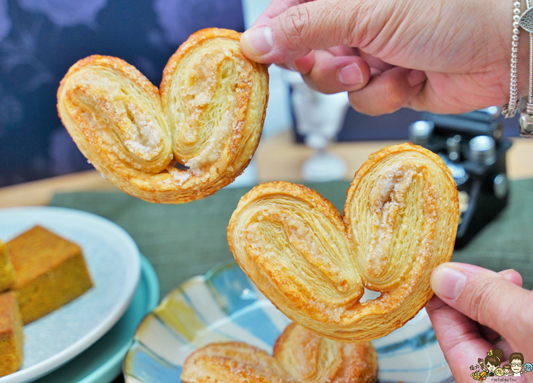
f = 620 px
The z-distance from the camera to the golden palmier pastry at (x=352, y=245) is 25.1 cm.
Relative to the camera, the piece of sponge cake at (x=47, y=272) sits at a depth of 35.7 cm.
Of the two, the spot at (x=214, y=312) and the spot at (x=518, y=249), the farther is the spot at (x=518, y=249).
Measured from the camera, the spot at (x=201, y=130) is 25.8 cm away.
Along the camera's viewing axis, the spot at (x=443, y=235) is 24.7 cm out.
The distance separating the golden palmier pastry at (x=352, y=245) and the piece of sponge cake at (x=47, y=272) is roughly 19.3 cm.
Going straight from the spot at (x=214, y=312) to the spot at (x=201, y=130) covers 12.1 cm.
